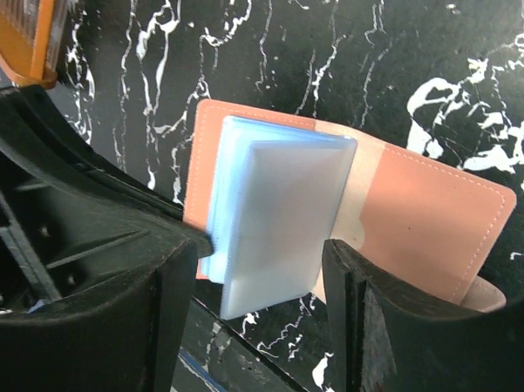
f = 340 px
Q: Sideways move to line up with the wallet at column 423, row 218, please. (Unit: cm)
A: 7.4 centimeters to the right
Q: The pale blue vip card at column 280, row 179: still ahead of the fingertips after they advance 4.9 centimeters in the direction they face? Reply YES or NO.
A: NO
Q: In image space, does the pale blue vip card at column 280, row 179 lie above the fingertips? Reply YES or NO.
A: YES
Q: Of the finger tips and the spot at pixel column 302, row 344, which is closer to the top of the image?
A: the finger tips
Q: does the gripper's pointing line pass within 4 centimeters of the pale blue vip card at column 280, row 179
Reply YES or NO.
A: YES
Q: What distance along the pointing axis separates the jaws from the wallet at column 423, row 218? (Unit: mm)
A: 11 millimeters
